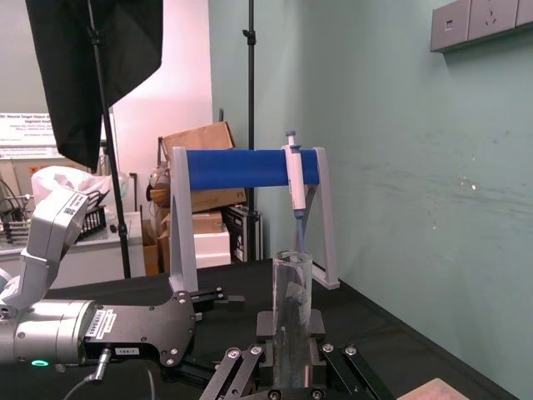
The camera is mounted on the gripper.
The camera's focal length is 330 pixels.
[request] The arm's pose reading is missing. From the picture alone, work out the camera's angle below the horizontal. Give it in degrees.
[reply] 13
